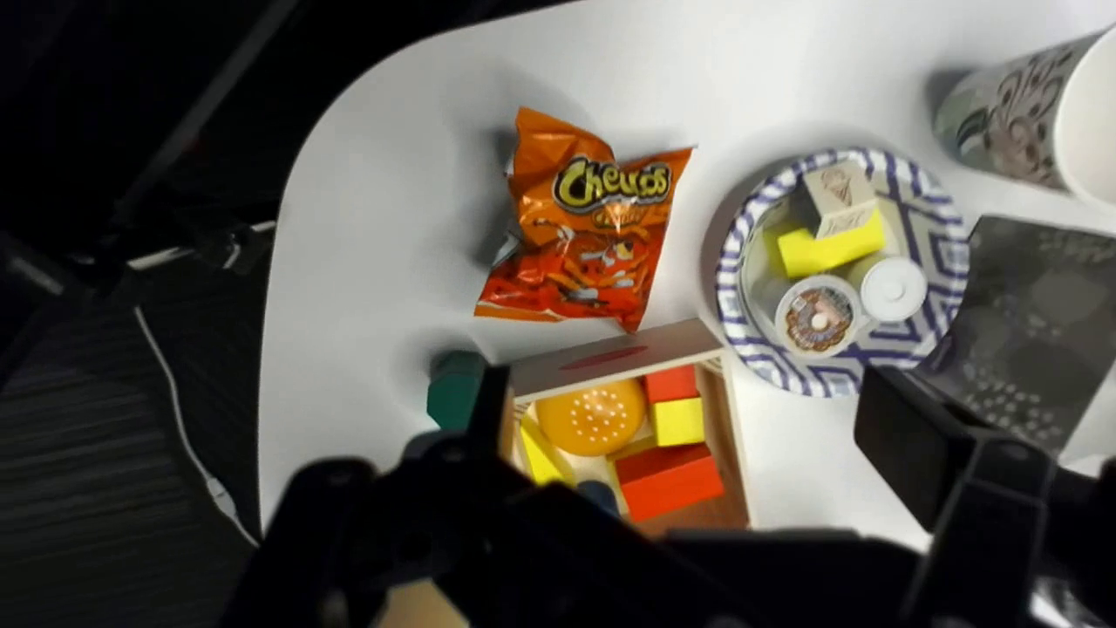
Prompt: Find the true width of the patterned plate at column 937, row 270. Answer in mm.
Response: 160

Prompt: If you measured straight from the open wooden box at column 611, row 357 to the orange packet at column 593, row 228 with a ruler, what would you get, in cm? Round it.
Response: 8

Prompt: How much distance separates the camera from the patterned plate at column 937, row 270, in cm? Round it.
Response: 40

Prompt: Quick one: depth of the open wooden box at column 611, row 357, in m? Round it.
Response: 0.39

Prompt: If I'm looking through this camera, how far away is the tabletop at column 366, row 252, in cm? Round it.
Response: 39

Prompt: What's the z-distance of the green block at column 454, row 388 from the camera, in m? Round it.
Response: 0.38

